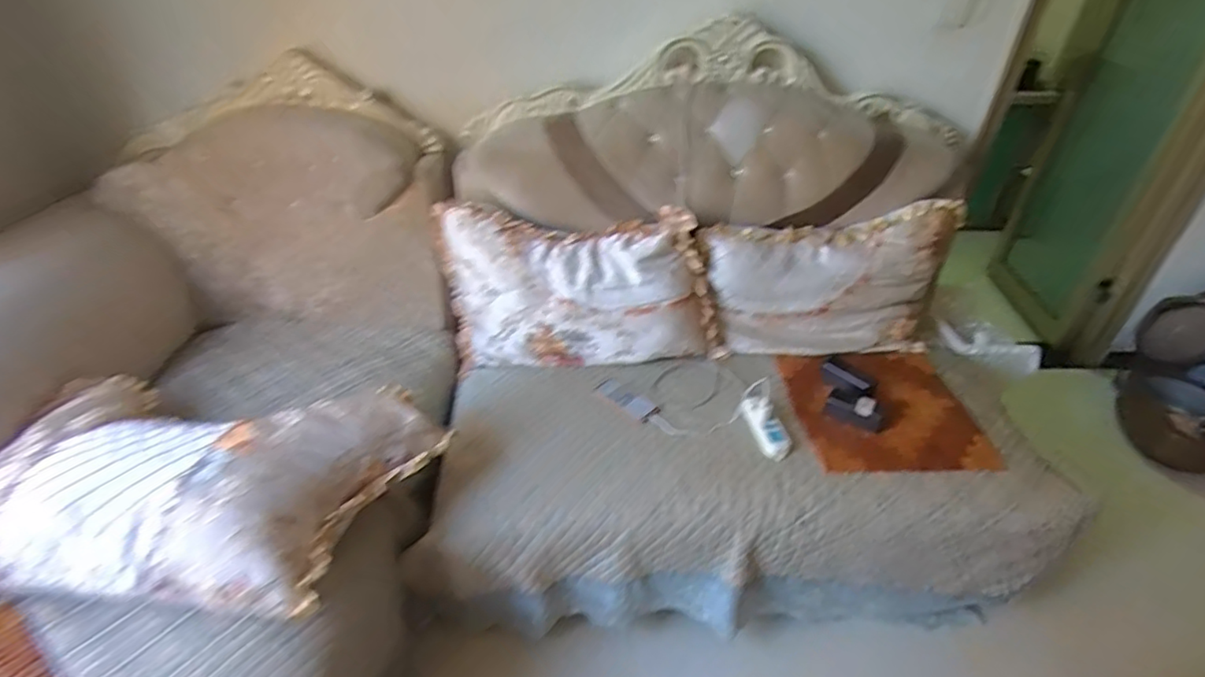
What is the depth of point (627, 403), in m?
1.45
